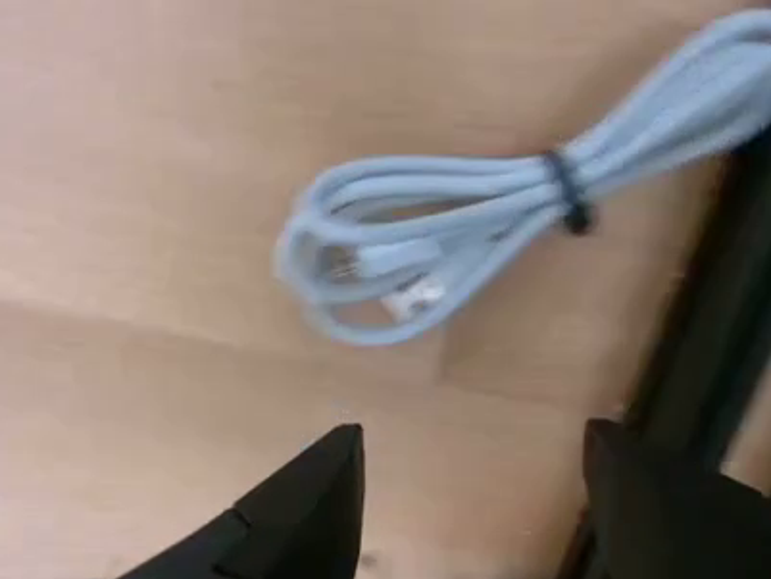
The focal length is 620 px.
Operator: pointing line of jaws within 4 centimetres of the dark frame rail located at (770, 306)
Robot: no
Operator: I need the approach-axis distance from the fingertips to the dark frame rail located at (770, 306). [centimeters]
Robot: approximately 4.7 centimetres
